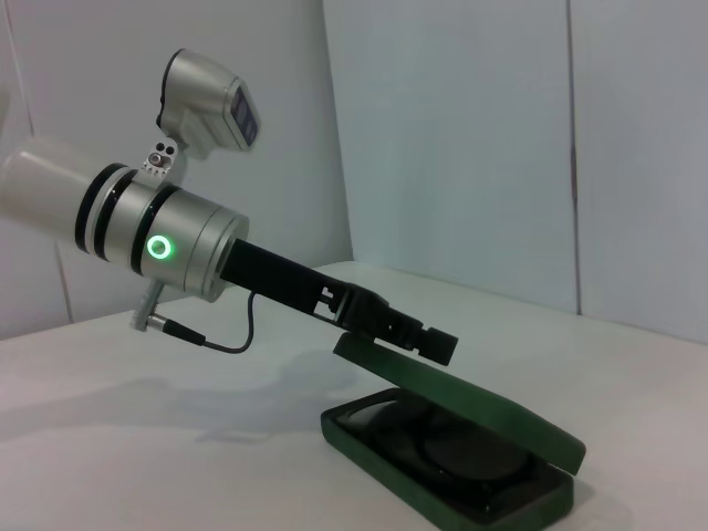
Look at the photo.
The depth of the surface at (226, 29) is 84 cm.
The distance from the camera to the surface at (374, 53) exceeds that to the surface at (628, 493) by 45 cm.
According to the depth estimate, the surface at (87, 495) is 41 cm from the camera.
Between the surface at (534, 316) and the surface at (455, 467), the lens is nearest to the surface at (455, 467).
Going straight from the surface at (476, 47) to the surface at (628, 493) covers 46 cm.
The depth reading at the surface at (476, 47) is 68 cm.
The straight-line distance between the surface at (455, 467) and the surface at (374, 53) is 59 cm.
